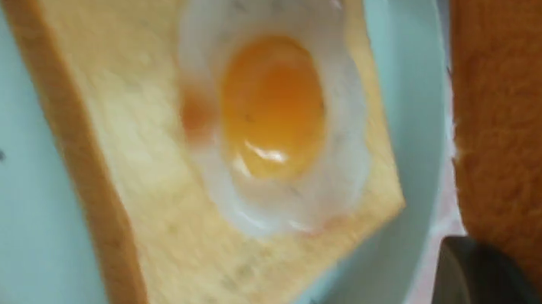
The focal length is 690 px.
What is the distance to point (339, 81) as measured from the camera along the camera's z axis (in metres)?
0.207

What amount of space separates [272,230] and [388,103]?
91 millimetres

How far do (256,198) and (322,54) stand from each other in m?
0.049

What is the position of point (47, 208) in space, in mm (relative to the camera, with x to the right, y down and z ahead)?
(-53, 13, 163)

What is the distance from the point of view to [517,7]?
8.5 centimetres

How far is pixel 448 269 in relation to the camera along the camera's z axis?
110 millimetres

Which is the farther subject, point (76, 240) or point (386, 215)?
point (386, 215)

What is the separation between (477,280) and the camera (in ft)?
0.329

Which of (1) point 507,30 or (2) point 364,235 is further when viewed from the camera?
(2) point 364,235

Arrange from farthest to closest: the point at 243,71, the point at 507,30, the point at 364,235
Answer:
the point at 364,235 → the point at 243,71 → the point at 507,30

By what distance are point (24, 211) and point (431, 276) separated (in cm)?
19.2

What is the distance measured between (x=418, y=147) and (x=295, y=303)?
2.99 inches

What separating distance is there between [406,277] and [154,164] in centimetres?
12.0

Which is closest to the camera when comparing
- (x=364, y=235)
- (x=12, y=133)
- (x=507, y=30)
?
(x=507, y=30)

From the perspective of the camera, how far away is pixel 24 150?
157mm

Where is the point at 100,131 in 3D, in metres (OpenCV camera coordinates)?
(-0.038, -0.005, 0.153)

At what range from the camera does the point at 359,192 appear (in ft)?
0.701

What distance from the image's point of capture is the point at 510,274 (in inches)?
4.06

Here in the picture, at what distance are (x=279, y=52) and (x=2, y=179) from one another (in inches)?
3.05

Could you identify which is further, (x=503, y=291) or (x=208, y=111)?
(x=208, y=111)

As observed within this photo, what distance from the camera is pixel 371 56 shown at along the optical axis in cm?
22.7

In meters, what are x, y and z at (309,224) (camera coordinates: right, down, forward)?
(0.011, 0.021, 0.203)

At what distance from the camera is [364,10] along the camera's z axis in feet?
0.731
